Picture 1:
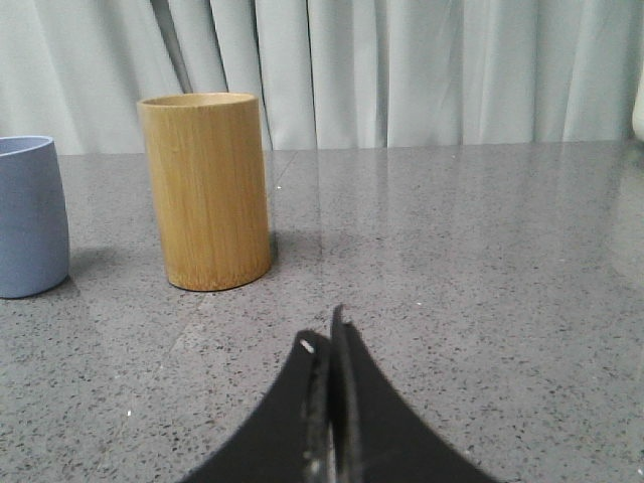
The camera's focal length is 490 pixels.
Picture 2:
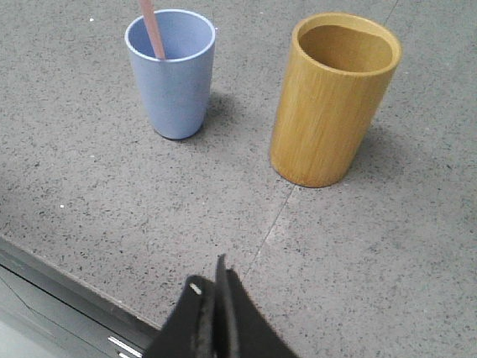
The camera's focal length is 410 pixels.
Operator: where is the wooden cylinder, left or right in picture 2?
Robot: Right.
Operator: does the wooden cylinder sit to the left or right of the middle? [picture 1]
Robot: Left.
